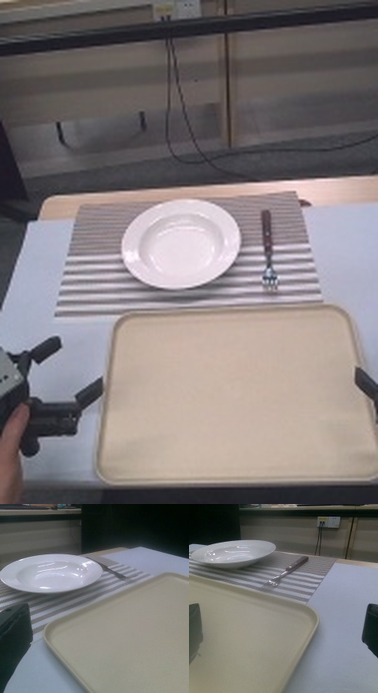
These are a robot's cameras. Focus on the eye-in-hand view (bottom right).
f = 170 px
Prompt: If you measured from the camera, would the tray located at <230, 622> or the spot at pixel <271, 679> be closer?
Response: the spot at pixel <271, 679>

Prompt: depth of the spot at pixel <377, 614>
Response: 3.2 inches

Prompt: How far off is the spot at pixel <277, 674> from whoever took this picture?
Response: 6.2 inches

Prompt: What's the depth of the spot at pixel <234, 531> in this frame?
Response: 51.4 inches

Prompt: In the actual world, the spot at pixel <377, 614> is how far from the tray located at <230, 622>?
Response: 7.2 inches

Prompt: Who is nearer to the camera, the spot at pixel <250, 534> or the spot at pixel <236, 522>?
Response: the spot at pixel <236, 522>

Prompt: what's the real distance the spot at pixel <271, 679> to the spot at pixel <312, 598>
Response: 6.4 inches

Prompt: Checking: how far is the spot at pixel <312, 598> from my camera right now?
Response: 11.2 inches

